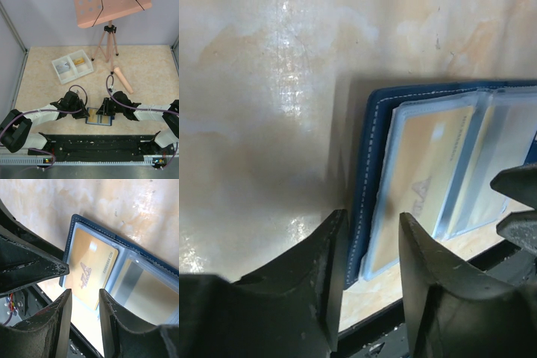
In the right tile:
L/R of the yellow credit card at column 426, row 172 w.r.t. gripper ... right
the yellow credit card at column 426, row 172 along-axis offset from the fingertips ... 1 inch
